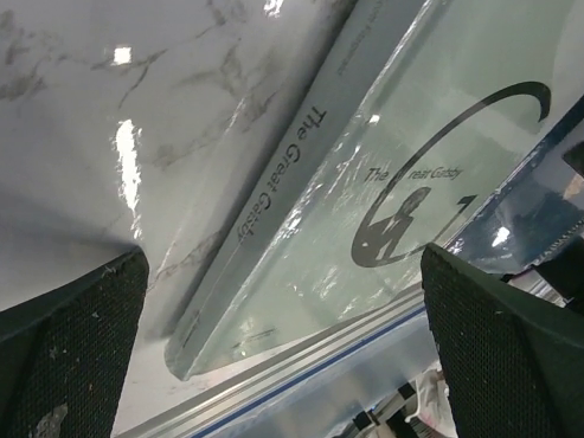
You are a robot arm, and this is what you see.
<question>What depth would a depth sensor at the camera report for the point at <263, 94> in cm?</question>
<answer>12.8</answer>
<question>camera to the point at <271, 353> distance pls
(in cm)</question>
<answer>30.9</answer>
<question>Pick the farther one: the point at <455, 349> or the point at <306, 195>.</question>
<answer>point at <306, 195></answer>
<question>So how far away from us is the point at <520, 78> in this picture in cm?</question>
<answer>16.0</answer>
<question>In this picture, how far from the camera is the point at <461, 278> in cm?</question>
<answer>11.5</answer>
<question>Give the 3D distance separating the point at <306, 195> and the point at <461, 278>. (in cm)</question>
<answer>5.0</answer>
<question>From this vantage point, how far off is the point at <391, 352> in cm?</question>
<answer>55.4</answer>
